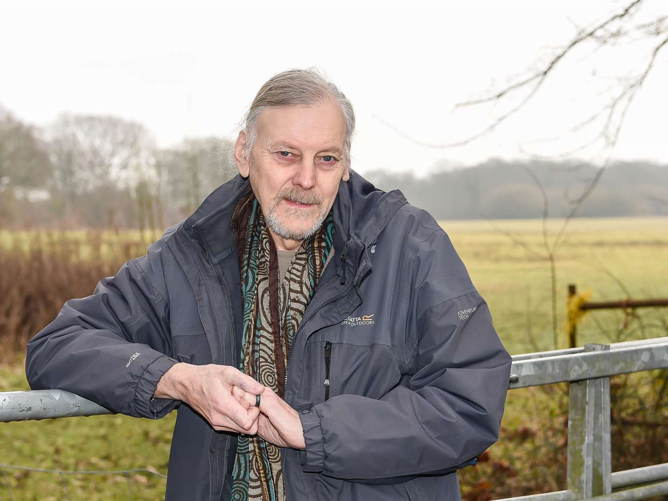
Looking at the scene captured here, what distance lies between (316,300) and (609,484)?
52.2 inches

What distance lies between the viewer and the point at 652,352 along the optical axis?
7.80ft

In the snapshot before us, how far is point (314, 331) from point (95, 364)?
0.59 metres

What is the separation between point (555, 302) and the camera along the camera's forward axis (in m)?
5.21

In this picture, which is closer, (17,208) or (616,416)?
(616,416)

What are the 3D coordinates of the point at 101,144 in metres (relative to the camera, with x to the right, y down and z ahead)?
(-5.94, -2.70, 17.25)

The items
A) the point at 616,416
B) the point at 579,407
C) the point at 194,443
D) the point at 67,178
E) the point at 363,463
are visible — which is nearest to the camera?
the point at 363,463

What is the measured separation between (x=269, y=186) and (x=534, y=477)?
4.99 meters

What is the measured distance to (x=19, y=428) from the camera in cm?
858

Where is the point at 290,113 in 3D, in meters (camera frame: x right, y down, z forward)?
(-0.13, -0.41, 2.01)

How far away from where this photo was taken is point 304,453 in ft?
5.37

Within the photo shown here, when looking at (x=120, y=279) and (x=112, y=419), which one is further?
(x=112, y=419)

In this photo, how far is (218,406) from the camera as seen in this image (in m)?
1.67

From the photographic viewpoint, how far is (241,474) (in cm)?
192

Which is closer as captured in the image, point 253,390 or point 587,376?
point 253,390

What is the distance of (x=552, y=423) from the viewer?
5.82m

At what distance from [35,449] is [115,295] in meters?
6.79

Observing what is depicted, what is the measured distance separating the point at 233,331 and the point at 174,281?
0.78ft

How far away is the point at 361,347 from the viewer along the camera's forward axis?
1.80m

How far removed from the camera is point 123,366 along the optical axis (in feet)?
5.83

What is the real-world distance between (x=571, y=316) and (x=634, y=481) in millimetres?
3430

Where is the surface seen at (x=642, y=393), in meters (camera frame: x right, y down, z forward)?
(2.51, 1.16, 5.53)

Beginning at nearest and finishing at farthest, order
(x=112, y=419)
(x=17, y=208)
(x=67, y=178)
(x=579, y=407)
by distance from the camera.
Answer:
(x=579, y=407) < (x=112, y=419) < (x=17, y=208) < (x=67, y=178)
